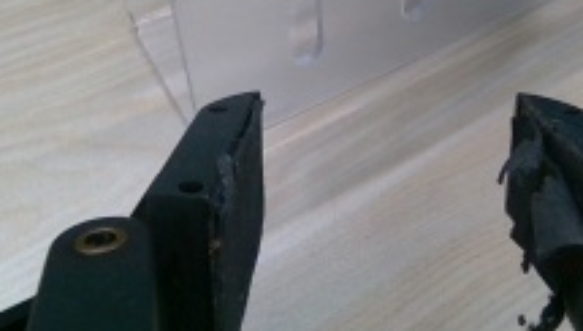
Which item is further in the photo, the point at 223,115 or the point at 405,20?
the point at 405,20

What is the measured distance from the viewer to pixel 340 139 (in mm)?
192

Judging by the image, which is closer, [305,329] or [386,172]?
[305,329]

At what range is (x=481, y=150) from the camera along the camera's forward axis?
190 millimetres

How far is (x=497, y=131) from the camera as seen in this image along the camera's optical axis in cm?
19.3

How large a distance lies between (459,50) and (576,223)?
5.67 inches

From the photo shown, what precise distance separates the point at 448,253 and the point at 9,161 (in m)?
0.14

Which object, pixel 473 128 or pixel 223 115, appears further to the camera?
pixel 473 128

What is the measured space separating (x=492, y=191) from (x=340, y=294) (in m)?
0.06

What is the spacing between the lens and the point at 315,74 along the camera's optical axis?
0.18 meters

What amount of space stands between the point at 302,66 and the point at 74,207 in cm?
7.9

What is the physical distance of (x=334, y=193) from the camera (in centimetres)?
18.2

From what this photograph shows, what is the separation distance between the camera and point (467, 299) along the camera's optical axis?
0.538 feet

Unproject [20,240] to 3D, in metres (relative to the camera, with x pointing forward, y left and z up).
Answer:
(0.176, 0.076, -0.021)

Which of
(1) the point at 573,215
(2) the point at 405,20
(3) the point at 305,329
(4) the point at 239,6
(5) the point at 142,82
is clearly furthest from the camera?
(5) the point at 142,82

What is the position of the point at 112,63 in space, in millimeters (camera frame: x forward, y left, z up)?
(210, 62, 36)

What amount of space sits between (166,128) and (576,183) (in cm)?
14.0

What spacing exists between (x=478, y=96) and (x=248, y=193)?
0.437 feet

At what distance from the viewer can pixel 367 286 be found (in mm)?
167

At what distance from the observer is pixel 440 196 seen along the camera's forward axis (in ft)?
0.59

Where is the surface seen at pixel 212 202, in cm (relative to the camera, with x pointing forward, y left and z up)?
(7.6, 1.0, -0.4)

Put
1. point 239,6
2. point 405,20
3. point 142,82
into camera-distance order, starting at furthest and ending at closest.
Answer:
point 142,82 → point 405,20 → point 239,6

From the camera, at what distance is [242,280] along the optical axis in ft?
0.29
